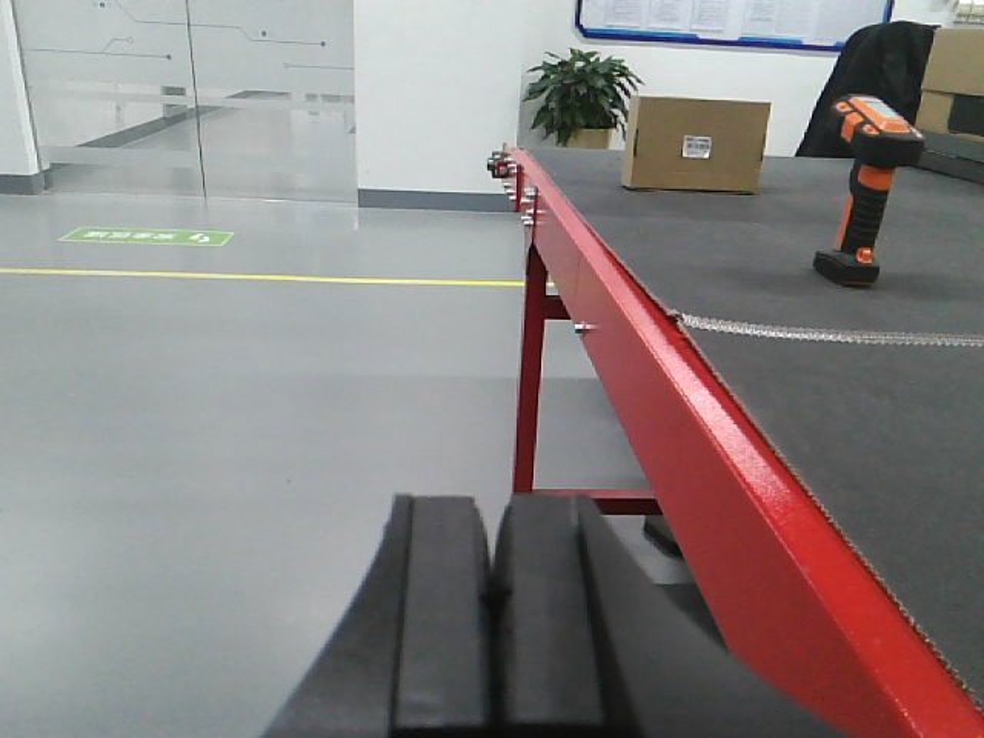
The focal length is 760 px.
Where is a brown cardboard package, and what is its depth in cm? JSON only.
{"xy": [684, 145], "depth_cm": 111.5}
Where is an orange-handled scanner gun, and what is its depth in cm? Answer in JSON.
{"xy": [883, 139], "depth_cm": 78.1}
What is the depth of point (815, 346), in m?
0.658
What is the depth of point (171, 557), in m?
1.628
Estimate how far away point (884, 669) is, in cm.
29.1
